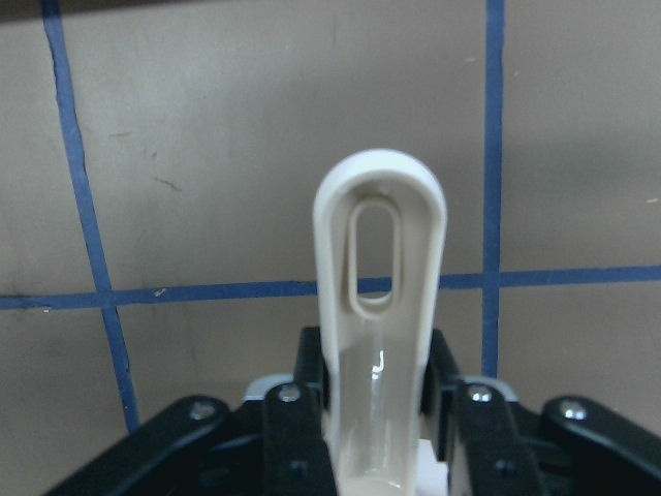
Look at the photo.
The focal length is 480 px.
[request] Estimate the distance between the camera and pixel (x=439, y=407). Roughly is fine. Spell it out.
[reply] One hundred twenty millimetres.
[request] i need the depth for pixel (x=6, y=267)
Roughly is fine. Spell it out.
[reply] Two hundred ninety-seven millimetres.
[request] How far off is pixel (x=38, y=149) from whoever took this picture? Roughly is fine. Spell it out.
[reply] Two hundred eighty millimetres.
[request] How far back from the lens is pixel (x=103, y=149)? Roughly is fine. Spell it out.
[reply] Two hundred seventy-eight millimetres.
[request] Estimate depth: pixel (x=304, y=208). Roughly is fine. Spell it out.
[reply] Two hundred eighty millimetres.
